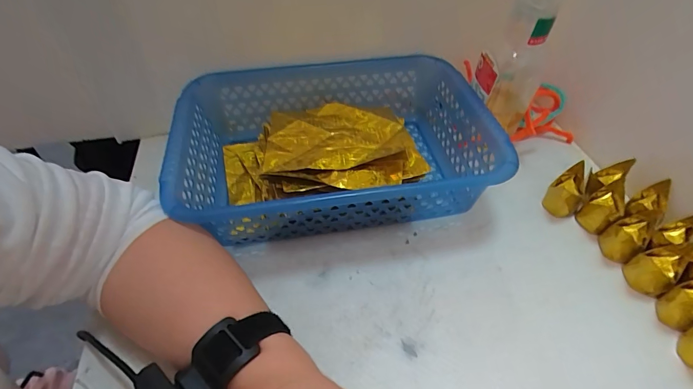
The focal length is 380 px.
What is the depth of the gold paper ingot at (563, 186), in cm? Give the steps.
Edges: (585, 161), (548, 213)
True size ≈ 6.9 cm
Apparent size = √((585 - 548)² + (213 - 161)²) = 64 px
Depth = focal length · true size / apparent size = 380 · 6.9 / 64 = 41.0 cm
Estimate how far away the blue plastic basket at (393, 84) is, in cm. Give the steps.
Edges: (159, 177), (512, 143)
True size ≈ 40.0 cm
Apparent size = √((512 - 159)² + (177 - 143)²) = 355 px
Depth = focal length · true size / apparent size = 380 · 40.0 / 355 = 42.8 cm
